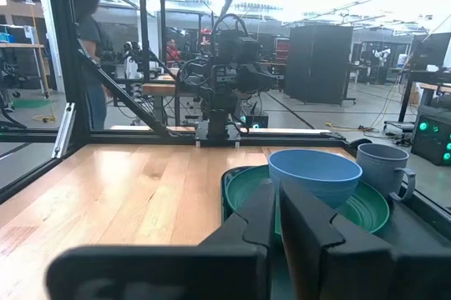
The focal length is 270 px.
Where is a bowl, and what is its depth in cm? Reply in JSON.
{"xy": [320, 170], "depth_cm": 49.3}
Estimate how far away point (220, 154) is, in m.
0.690
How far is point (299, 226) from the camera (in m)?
0.081
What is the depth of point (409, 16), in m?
4.447
